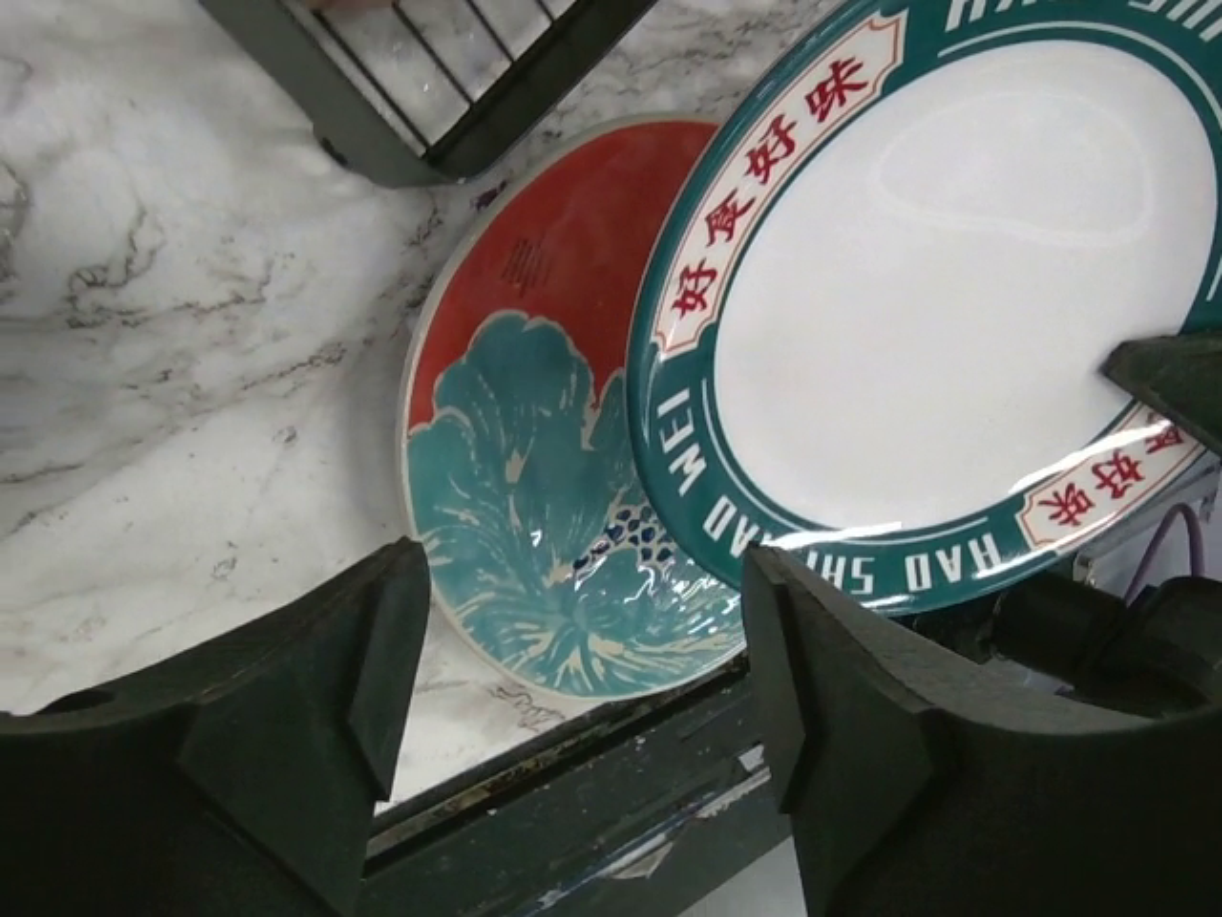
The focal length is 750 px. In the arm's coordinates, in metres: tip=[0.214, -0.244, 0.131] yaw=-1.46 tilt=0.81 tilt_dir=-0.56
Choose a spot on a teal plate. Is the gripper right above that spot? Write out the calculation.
Teal plate: at (957, 199)
Where the gripper would land: (422, 460)
Offset right in the image ≈ 0.121 m
Offset up in the image ≈ 0.074 m
Image right, in the arm's axes = (cos(yaw), sin(yaw)) = (cos(-1.46), sin(-1.46)) = (0.111, -0.994)
Image up, in the arm's axes = (-sin(yaw), cos(yaw)) = (0.994, 0.111)
Move = offset right · image right + offset up · image up = 0.121 · (0.111, -0.994) + 0.074 · (0.994, 0.111) = (0.087, -0.112) m
Target = tip + move = (0.214, -0.244) + (0.087, -0.112) = (0.301, -0.356) m
Length of the move = √(0.087² + (-0.112)²) = 0.142 m
Lined up (within 0.02 m)? 0.142 ≥ 0.02, so no
